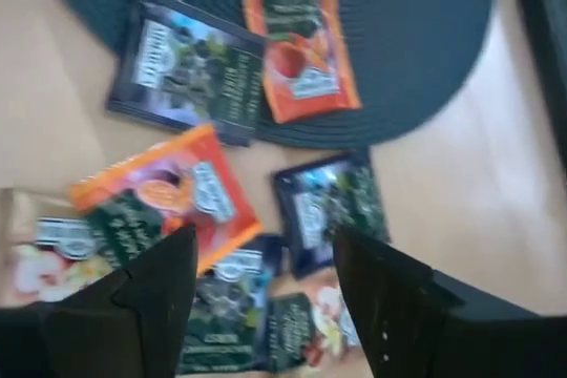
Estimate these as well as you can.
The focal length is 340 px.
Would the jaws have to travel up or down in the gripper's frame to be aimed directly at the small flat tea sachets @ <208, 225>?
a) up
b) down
b
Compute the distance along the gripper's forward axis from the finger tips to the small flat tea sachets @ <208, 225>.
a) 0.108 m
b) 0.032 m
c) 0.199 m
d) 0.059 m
d
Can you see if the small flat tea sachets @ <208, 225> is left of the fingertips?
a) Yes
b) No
a
